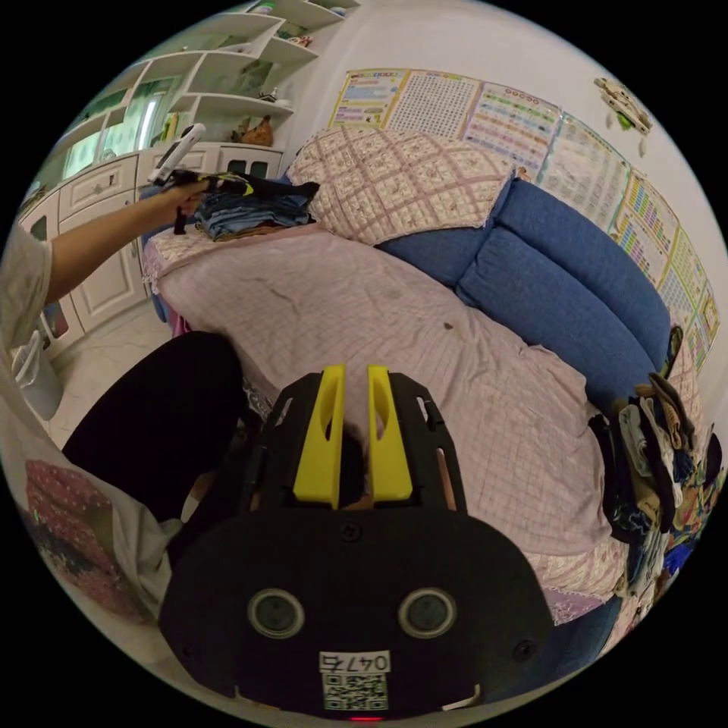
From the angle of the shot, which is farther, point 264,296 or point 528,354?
point 528,354

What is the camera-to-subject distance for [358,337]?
515 mm

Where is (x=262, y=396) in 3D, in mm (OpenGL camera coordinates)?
(-224, -53, -429)

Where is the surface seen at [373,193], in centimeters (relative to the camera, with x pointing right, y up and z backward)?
(4.6, 94.6, -89.4)

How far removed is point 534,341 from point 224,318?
48.77 inches

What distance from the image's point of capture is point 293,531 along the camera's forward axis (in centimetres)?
4.5

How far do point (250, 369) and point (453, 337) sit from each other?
0.612 metres

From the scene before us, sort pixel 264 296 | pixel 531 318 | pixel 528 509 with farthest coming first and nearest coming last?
pixel 531 318 > pixel 264 296 > pixel 528 509

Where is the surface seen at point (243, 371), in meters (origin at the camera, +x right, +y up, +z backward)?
(-0.264, 0.003, -0.420)

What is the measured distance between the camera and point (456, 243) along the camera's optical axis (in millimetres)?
877

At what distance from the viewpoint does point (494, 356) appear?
0.693 metres

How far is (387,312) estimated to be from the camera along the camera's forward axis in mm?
638

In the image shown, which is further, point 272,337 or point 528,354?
point 528,354

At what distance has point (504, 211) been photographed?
765 mm

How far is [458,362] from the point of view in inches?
23.24

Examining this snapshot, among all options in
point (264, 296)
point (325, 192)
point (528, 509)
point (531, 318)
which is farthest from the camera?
point (325, 192)

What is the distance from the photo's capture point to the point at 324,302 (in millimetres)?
575

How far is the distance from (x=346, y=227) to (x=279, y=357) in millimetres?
1009

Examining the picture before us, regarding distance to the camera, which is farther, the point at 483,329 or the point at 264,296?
the point at 483,329

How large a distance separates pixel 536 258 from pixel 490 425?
0.894 meters

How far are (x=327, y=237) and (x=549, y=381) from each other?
1322 millimetres

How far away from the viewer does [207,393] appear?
33.7cm

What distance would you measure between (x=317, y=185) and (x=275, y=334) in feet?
3.892
